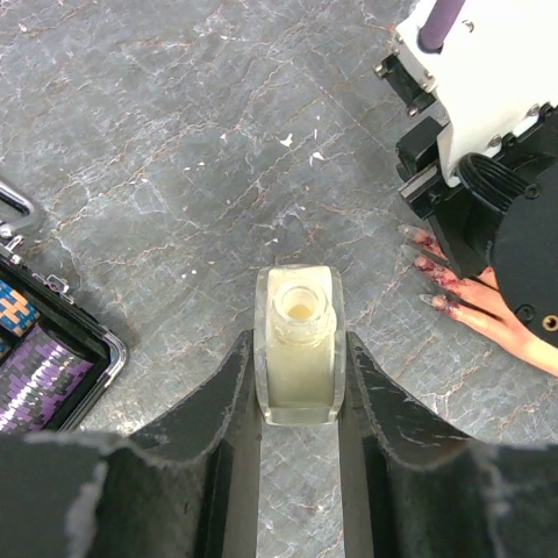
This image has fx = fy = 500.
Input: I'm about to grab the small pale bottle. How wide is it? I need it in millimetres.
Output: Width-wise, the small pale bottle comes in at 22 millimeters.
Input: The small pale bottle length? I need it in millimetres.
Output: At its longest, the small pale bottle measures roughly 41 millimeters.
